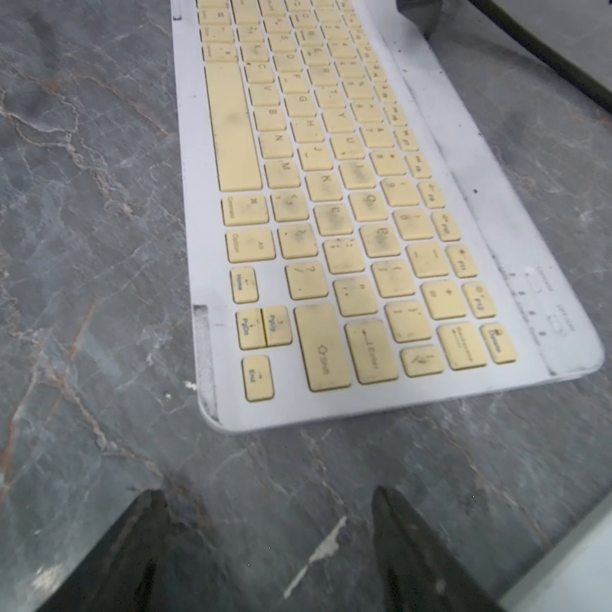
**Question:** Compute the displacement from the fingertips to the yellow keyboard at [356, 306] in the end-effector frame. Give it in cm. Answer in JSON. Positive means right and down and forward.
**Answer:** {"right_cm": 3.2, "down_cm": -3.0, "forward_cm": 5.6}

